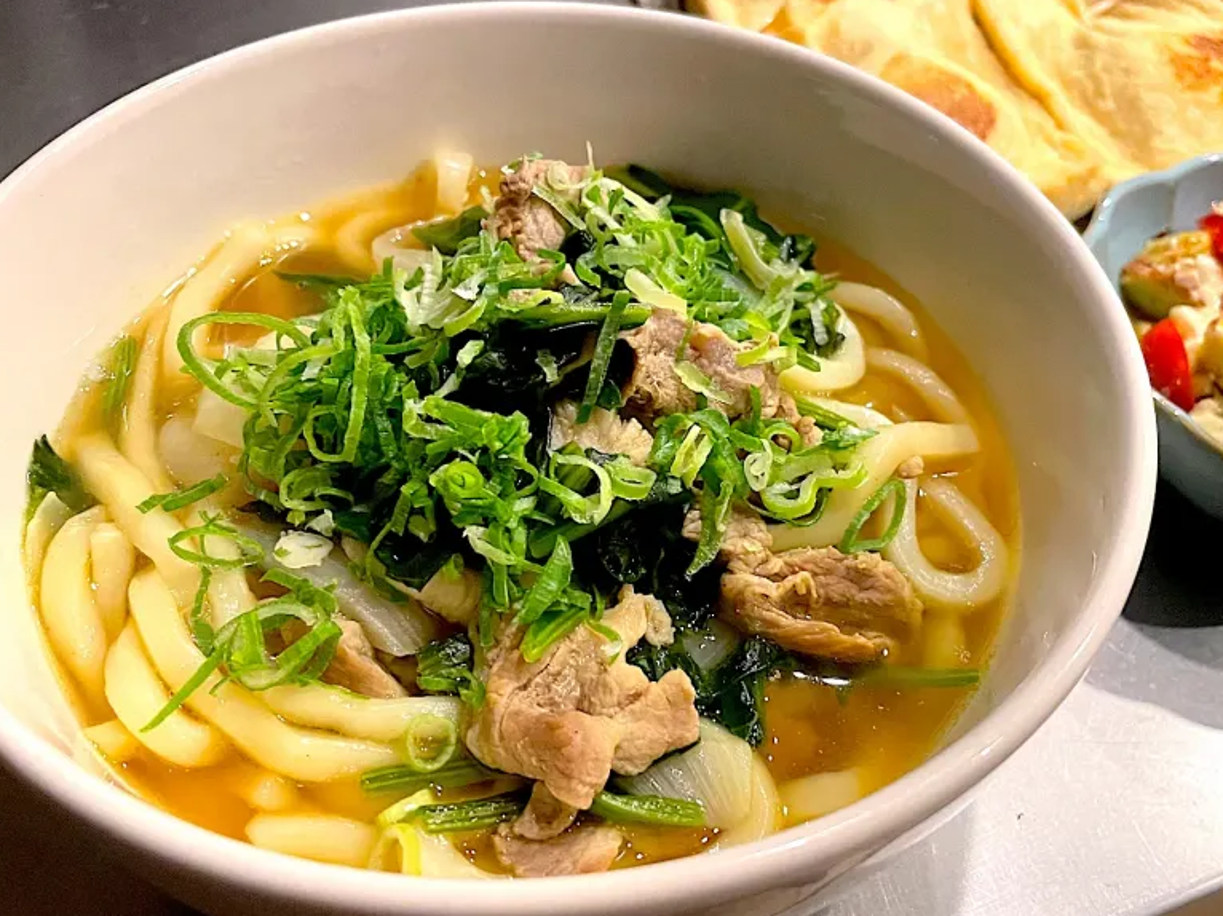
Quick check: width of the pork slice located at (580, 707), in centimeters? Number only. 4
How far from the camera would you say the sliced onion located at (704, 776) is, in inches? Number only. 10
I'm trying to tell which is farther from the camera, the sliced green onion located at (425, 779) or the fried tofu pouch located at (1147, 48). fried tofu pouch
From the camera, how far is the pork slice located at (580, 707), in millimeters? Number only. 252
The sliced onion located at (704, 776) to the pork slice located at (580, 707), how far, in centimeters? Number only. 2
